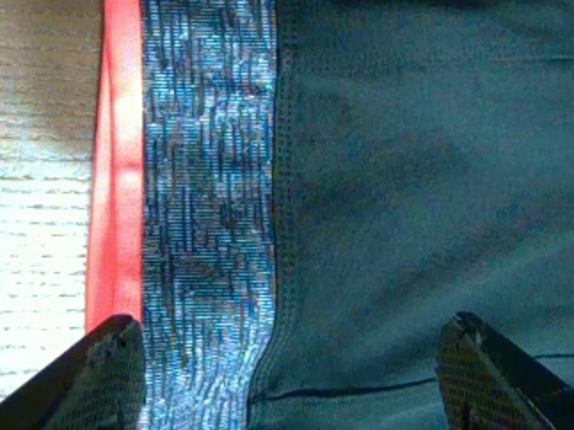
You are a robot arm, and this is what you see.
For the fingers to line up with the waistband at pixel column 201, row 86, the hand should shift 2.6 centimetres to the left.
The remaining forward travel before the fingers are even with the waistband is 8.7 centimetres.
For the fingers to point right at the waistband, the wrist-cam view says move up.
